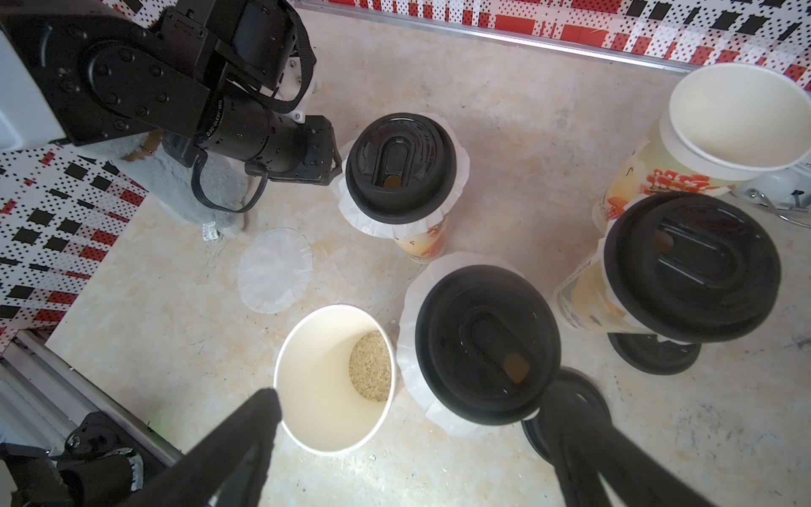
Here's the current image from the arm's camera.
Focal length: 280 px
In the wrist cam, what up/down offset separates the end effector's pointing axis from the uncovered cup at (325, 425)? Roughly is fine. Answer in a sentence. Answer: In the wrist camera image, the vertical offset of the uncovered cup at (325, 425) from the gripper's pointing line is 0.11 m down.
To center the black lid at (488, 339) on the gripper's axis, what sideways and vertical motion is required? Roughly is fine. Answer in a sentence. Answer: It's 0.05 m to the right and 0.03 m down in the gripper's frame.
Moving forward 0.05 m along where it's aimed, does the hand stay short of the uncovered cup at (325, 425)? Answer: yes
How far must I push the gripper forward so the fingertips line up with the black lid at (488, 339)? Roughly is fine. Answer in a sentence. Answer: Depth-wise, along the approach, the black lid at (488, 339) lies in front of the fingers by 0.07 m.
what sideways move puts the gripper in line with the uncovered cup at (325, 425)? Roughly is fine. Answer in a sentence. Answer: The horizontal offset in the image from the tool tip to the uncovered cup at (325, 425) is 0.06 m to the left.
